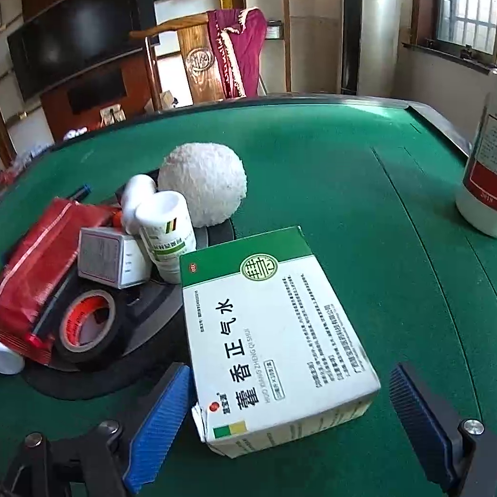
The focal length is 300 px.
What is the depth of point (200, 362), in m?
0.111
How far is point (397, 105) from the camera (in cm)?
44.2
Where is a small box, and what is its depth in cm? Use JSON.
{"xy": [106, 258], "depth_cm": 16.4}
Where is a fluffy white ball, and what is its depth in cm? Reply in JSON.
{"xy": [205, 181], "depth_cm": 18.7}
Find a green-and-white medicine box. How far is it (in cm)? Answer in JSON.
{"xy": [276, 330], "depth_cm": 11.9}
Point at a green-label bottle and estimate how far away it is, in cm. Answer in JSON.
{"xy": [167, 234], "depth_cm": 16.2}
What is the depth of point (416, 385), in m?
0.089
